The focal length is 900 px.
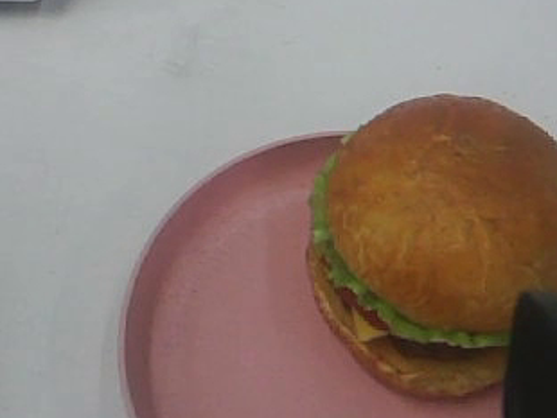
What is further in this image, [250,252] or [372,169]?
[250,252]

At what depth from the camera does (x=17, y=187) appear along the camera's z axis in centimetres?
44.7

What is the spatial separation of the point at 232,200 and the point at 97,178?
2.97 inches

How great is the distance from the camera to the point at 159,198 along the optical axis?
44.2 cm

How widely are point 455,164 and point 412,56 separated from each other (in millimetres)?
188

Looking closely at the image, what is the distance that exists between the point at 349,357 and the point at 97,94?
0.672ft

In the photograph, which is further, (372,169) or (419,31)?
(419,31)

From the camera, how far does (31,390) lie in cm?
38.2

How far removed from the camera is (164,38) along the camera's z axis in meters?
0.512

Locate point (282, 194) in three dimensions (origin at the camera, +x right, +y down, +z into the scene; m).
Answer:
(0.002, -0.007, 0.431)

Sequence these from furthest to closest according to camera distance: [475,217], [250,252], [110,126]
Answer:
[110,126], [250,252], [475,217]

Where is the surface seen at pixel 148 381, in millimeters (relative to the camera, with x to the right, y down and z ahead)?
(-53, 70, 374)

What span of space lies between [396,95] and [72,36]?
7.47 inches

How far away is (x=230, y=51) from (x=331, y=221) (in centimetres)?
18.6

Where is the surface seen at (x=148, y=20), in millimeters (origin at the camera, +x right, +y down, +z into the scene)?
(-77, -111, 522)

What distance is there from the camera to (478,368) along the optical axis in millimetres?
361

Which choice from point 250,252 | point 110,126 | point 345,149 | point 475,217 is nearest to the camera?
point 475,217

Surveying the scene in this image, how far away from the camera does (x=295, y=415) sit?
37.0cm

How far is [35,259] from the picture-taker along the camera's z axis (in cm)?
42.1

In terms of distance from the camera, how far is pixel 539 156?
0.337m

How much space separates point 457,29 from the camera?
1.700 ft

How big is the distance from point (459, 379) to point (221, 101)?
200mm

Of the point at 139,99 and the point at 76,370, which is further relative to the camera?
the point at 139,99
